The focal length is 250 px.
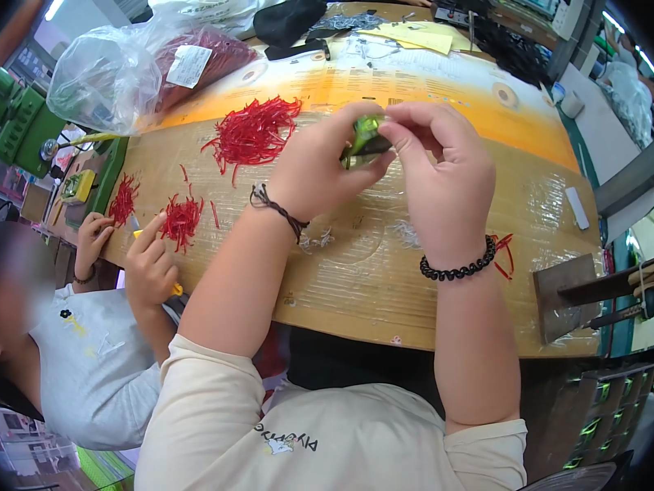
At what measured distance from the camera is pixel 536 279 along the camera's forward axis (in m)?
0.249

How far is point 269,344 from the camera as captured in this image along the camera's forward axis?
79.3 cm

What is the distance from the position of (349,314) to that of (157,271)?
0.248m

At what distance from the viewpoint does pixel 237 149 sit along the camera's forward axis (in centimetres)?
36.2

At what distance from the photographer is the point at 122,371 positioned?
0.269 m

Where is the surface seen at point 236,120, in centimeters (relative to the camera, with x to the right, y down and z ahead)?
(-15.1, -21.5, 37.2)

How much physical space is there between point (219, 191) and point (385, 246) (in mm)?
258

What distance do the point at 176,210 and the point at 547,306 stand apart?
56.9 cm

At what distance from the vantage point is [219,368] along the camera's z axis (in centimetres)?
23.1

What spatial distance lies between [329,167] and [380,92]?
0.860ft

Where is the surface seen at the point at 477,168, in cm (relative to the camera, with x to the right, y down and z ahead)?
(9.4, -4.8, 13.2)

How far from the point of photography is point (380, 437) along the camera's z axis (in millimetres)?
222

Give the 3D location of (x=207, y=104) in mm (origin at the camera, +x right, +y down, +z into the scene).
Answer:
(-250, -302, 428)

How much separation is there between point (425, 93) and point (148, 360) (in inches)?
26.37

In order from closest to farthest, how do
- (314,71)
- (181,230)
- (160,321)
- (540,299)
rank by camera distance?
(540,299)
(160,321)
(181,230)
(314,71)

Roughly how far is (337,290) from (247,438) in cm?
19.3

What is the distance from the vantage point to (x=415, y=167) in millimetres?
165

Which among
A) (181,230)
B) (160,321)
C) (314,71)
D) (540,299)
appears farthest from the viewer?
(314,71)

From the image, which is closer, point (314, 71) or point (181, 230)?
point (181, 230)

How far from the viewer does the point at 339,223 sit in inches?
12.28

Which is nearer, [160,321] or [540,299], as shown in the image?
[540,299]

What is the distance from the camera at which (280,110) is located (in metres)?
0.371
